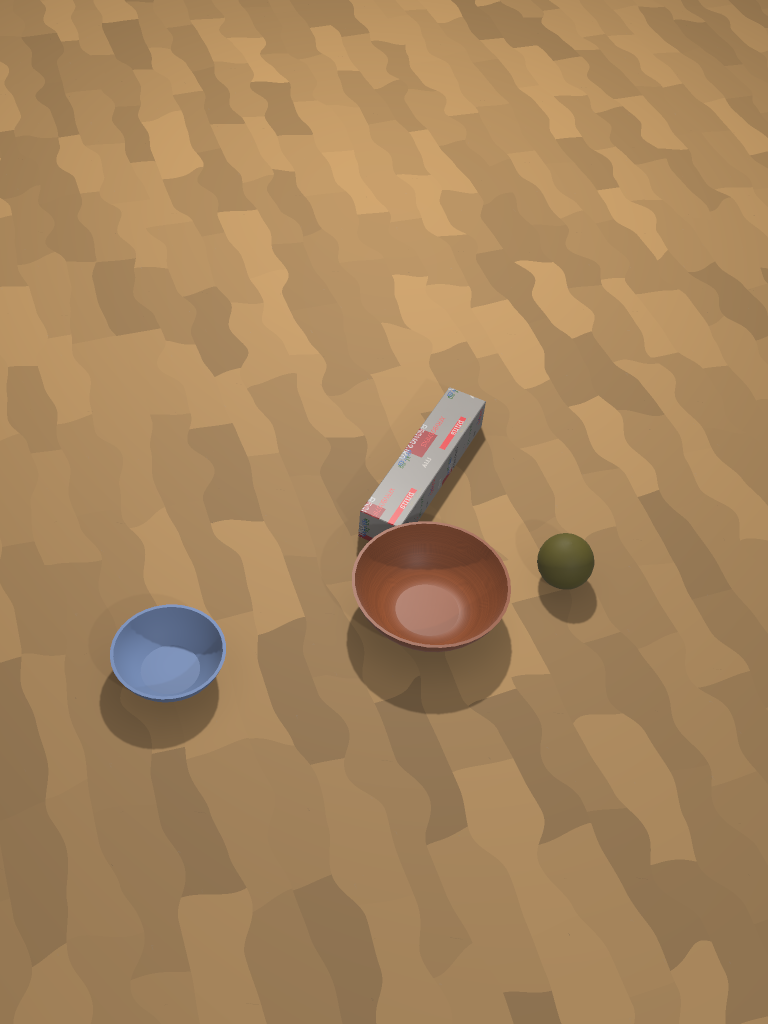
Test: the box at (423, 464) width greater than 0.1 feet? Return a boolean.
True

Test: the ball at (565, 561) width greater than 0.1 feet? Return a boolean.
True

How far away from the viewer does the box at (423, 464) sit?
About 4.2 feet.

